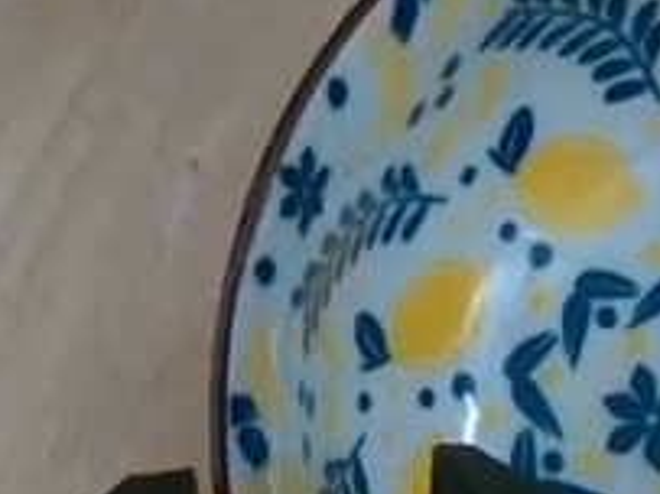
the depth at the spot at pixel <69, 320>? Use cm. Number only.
15.5
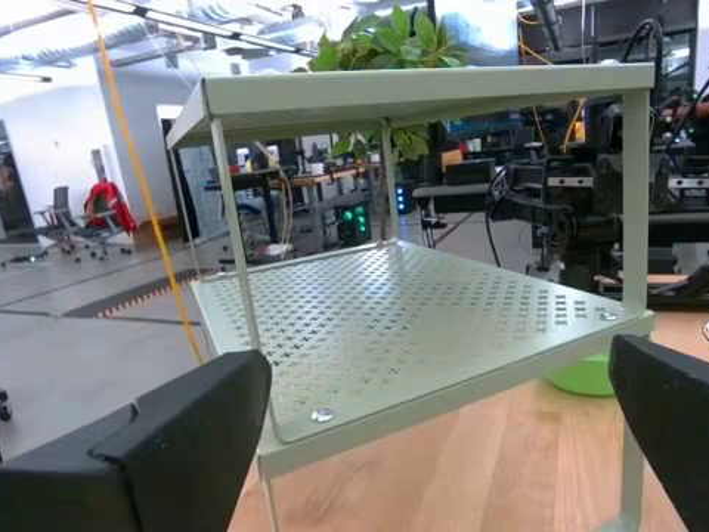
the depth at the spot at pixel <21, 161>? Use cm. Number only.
449.6
